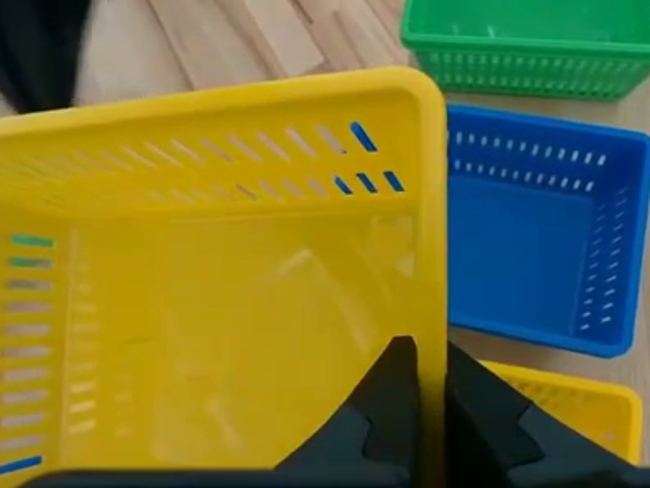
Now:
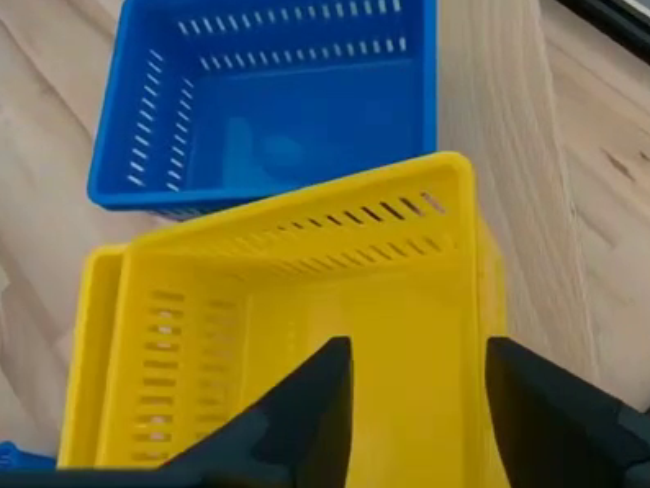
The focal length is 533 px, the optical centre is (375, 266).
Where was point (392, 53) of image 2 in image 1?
[574, 190]
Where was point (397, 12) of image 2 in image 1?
[599, 165]
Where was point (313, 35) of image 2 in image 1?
[514, 161]
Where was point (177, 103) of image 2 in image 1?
hidden
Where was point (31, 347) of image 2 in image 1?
hidden
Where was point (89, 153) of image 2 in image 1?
hidden
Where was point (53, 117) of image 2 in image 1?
hidden
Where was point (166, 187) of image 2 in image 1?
hidden
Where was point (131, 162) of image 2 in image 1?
hidden
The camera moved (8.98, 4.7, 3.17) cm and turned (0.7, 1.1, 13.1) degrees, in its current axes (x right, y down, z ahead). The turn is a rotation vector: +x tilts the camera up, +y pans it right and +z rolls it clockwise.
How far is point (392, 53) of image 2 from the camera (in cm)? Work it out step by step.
Match in image 1: (574, 190)
Lens distortion: small
Without the rotation = (574, 190) rotated by (-0.7, -1.1, -13.1) degrees = (541, 155)
Parallax in x = 541 − 392 = 149 px
Pixels from centre = 541 − 375 = 166 px
Depth = (focal length × move right − pixels from centre × move ahead) ÷ parallax = (533 × 8.98 − 166 × 3.17) ÷ 149 = (4786.34 − 526.22) ÷ 149 = 4260.12 ÷ 149 = 28.6 cm
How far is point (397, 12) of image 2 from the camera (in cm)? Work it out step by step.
Match in image 1: (599, 165)
Lens distortion: small
Without the rotation = (599, 165) rotated by (-0.7, -1.1, -13.1) degrees = (559, 126)
Parallax in x = 559 − 397 = 162 px
Pixels from centre = 559 − 375 = 184 px
Depth = (focal length × move right − pixels from centre × move ahead) ÷ parallax = (533 × 8.98 − 184 × 3.17) ÷ 162 = (4786.34 − 583.28) ÷ 162 = 4203.06 ÷ 162 = 25.9 cm
